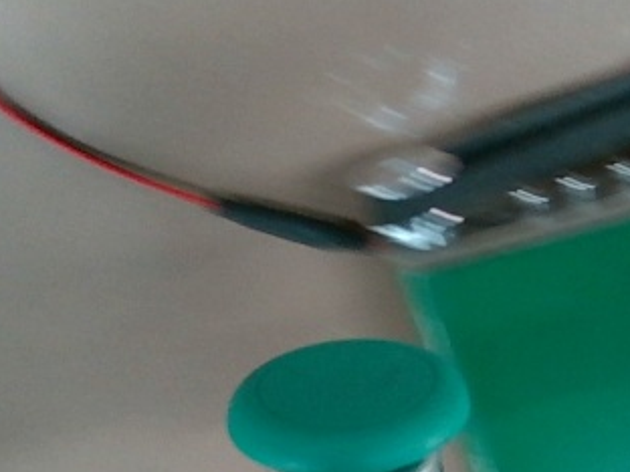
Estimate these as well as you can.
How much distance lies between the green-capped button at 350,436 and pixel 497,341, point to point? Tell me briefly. About 5.0 in apart.
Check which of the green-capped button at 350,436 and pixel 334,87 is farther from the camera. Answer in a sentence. Pixel 334,87 is deeper.
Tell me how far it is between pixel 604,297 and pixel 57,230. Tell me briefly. Approximately 8.0 in.
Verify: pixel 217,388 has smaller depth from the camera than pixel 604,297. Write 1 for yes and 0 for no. 0
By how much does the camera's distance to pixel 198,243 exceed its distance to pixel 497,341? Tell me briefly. About 2.8 in.
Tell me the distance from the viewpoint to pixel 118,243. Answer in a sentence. It's 12.3 in away.
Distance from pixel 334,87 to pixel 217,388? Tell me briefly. 5.4 in
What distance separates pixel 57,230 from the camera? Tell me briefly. Around 12.3 in.
